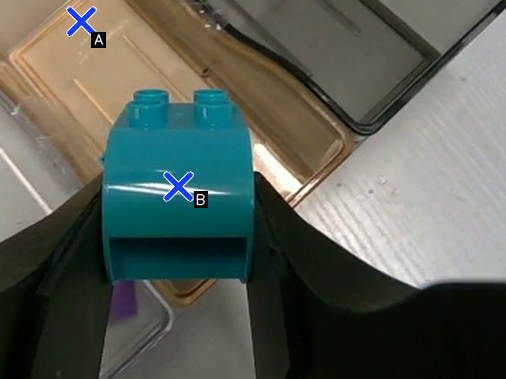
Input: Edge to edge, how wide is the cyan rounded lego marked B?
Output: About 3.3 cm
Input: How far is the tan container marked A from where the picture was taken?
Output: About 27.3 cm
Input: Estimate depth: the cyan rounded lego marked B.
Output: About 11.9 cm
